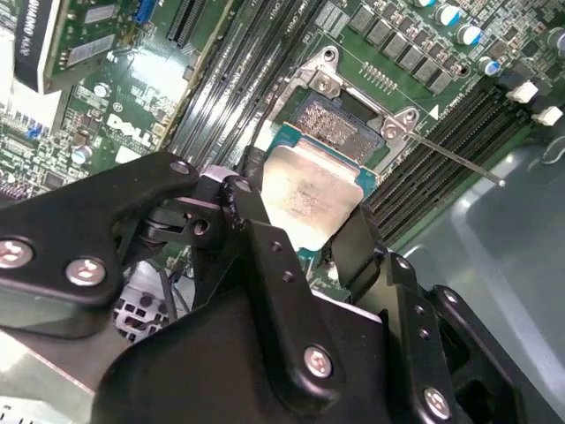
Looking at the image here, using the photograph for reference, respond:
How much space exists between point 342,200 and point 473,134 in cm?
10.5

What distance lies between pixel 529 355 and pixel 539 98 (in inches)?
4.76

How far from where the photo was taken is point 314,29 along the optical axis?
0.172 m

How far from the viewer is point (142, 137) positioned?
0.208m

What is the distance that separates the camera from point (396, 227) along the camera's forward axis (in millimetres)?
235

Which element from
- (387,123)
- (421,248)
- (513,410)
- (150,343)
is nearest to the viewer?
(150,343)

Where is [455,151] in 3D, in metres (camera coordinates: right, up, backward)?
(0.102, 0.034, -0.203)

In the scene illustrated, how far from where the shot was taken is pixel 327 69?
180 mm

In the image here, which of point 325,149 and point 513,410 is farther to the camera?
point 325,149

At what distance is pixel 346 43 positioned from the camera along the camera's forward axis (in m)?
0.175

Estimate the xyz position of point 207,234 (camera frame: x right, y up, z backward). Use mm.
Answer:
(-23, -7, -107)

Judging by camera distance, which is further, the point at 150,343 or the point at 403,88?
the point at 403,88

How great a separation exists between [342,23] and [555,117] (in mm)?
116

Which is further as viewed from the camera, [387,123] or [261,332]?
[387,123]

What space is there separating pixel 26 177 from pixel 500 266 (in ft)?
0.951

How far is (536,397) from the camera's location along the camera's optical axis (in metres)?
0.085

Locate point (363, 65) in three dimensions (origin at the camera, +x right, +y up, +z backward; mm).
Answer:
(43, 75, -180)

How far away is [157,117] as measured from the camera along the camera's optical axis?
7.90 inches

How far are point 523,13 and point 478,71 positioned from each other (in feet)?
0.096

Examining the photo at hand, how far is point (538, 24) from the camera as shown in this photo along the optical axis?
166mm

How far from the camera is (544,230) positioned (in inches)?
6.64

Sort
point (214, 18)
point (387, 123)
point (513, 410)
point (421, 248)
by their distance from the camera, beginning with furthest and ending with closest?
point (421, 248)
point (387, 123)
point (214, 18)
point (513, 410)

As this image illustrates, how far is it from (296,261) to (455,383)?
5.4cm
